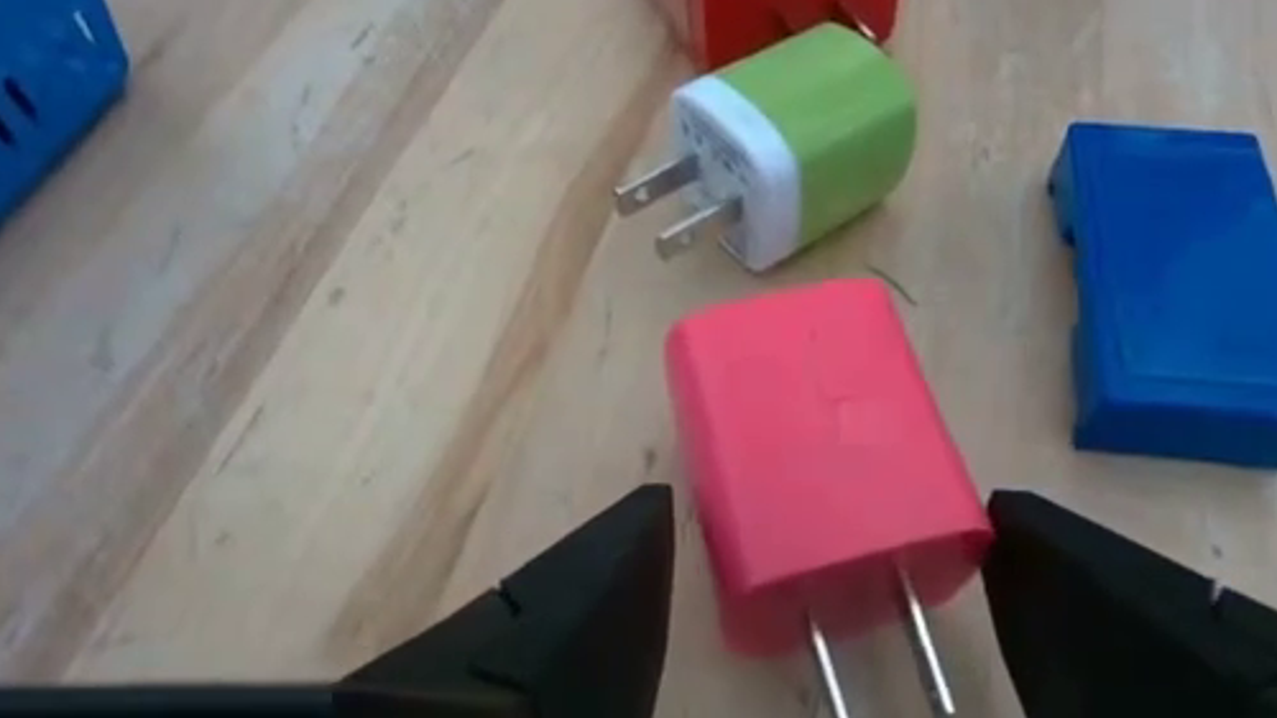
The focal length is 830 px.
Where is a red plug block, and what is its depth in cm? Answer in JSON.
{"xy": [846, 527], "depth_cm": 9.4}
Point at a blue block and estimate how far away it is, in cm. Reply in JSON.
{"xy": [1196, 353], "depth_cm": 12.4}
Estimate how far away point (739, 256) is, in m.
0.151
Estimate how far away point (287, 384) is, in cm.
14.2
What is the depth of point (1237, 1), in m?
0.199
